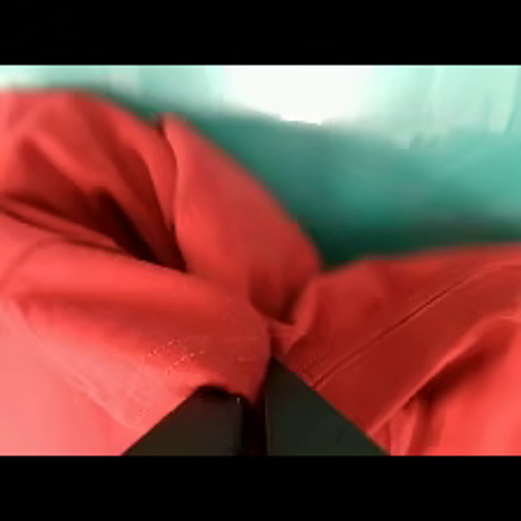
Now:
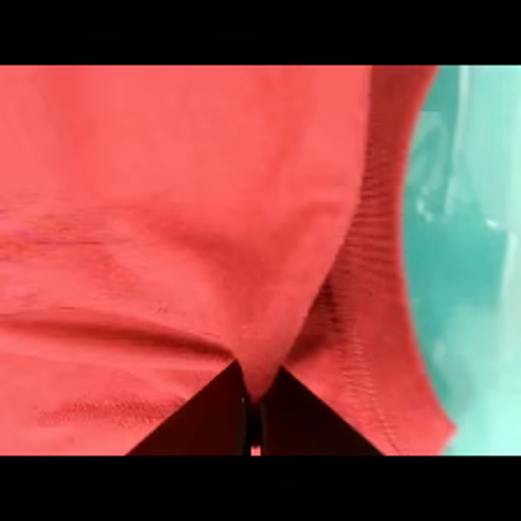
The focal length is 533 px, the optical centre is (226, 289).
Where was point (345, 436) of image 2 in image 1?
on the gripper
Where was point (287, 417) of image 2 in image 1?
on the gripper
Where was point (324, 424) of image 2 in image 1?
on the gripper
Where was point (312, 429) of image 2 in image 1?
on the gripper
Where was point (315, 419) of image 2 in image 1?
on the gripper
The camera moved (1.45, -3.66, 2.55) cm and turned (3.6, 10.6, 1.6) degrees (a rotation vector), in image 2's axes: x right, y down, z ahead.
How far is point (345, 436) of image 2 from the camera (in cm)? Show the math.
In image 1: it moves with the camera, so can't triangulate
Depth by eye ≈ 10.9 cm
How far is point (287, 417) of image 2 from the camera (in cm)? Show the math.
In image 1: it moves with the camera, so can't triangulate
Depth by eye ≈ 11.9 cm
